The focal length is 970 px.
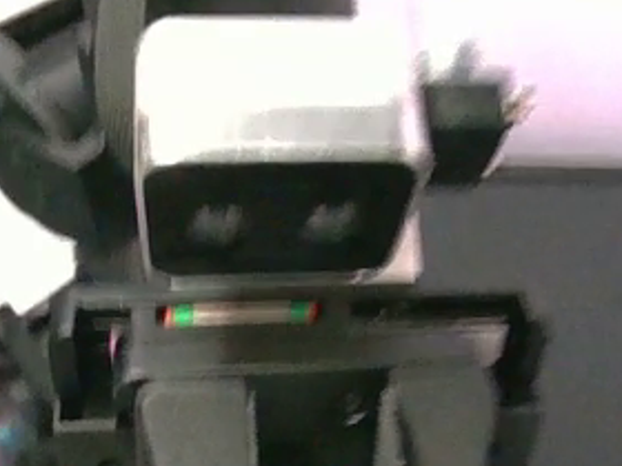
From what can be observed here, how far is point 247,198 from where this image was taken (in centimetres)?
14.2

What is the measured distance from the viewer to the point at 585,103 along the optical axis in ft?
2.606

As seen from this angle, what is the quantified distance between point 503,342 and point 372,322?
0.028m

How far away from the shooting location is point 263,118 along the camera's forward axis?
0.442ft

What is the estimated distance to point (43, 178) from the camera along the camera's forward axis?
28.3 centimetres

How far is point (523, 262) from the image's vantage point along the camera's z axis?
0.695 meters

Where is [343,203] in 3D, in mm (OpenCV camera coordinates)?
(5, -4, 145)

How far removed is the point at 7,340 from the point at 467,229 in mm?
388

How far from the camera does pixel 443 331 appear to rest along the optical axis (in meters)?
0.187

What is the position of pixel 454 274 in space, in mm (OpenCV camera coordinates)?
(101, 30, 680)

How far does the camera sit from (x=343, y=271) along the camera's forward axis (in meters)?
0.167

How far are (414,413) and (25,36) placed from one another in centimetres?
18.9

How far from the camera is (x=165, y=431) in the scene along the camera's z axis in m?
0.168

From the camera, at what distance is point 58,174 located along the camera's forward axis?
0.275m

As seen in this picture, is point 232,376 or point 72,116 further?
point 72,116

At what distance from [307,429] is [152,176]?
74 mm

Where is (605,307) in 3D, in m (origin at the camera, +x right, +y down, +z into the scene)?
(0.206, 0.053, 0.676)

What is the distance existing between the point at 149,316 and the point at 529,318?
0.250ft

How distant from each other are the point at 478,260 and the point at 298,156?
57.1 cm
